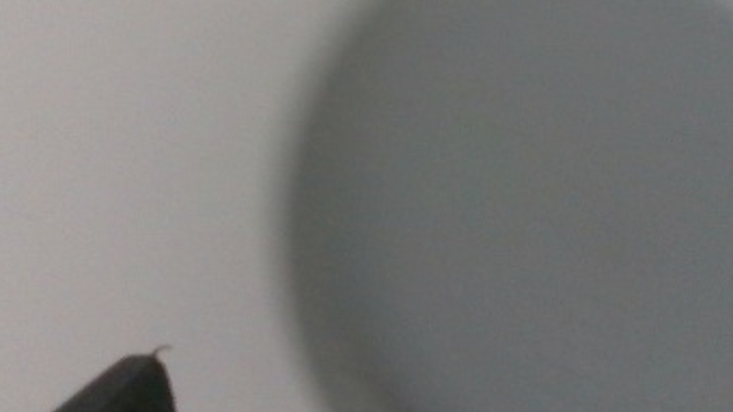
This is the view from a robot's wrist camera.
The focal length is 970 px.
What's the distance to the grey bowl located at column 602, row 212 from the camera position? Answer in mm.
282 mm
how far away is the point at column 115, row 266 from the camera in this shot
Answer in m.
0.288 m
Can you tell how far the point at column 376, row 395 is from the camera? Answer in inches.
11.1 in
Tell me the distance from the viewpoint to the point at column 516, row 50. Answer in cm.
28.7 cm
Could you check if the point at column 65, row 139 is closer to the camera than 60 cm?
yes
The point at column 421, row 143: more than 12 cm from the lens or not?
yes
